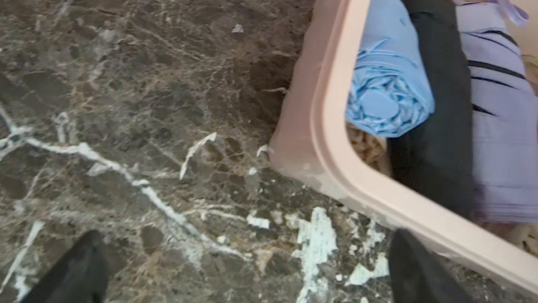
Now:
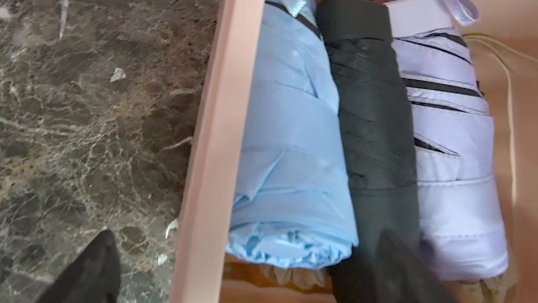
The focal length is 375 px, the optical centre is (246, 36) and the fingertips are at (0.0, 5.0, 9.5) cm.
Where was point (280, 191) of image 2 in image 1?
[386, 53]
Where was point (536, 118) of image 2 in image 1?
out of view
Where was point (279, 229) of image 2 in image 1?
[384, 73]
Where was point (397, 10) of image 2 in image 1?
[462, 11]
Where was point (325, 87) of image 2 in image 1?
[409, 26]
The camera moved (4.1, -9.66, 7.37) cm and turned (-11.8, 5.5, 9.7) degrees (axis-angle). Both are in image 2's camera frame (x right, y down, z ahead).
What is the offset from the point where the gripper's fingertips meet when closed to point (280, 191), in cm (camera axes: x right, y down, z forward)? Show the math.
In image 1: (386, 53)
Lens distortion: small
With the camera's turn undone = (386, 53) rotated by (11.8, -5.5, -9.7) degrees = (343, -45)
Shift in y = -45 - 191 = -236 px
Pixels from centre = -45 - 36 = -81 px
Depth = (focal length * move down - pixels from centre * move ahead) / shift = (375 * (-9.66) - (-81) * 7.37) / (-236) = (-3622.5 - (-596.97)) / (-236) = -3025.53 / (-236) = 12.8 cm
Right of the camera ≈ 1.2 cm
Down from the camera ≈ 5.0 cm
From the fingertips = (right, down, depth) - fingertips = (1.2, 5.0, 12.8) - (0.0, 5.0, 9.5) = (1.2, 0.0, 3.3) cm
Between the fingers? no
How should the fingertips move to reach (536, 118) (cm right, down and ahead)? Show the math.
In image 1: out of view, so can't triangulate
Estimated depth ≈ 26.3 cm
Right of the camera ≈ 20.4 cm
Down from the camera ≈ 5.4 cm
From the fingertips = (right, down, depth) - fingertips = (20.4, 5.4, 26.3) - (0.0, 5.0, 9.5) = (20.4, 0.4, 16.8) cm
Between the fingers? no
